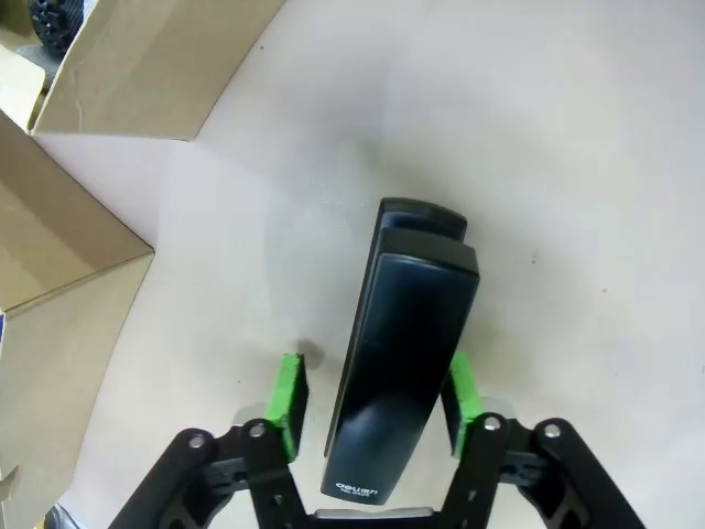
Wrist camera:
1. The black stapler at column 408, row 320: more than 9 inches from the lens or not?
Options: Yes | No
No
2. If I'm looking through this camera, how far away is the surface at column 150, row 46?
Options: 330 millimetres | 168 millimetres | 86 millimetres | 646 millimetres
86 millimetres
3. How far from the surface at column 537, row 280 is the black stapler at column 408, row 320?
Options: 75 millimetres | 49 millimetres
75 millimetres
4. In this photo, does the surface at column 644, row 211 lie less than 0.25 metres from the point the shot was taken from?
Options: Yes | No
Yes
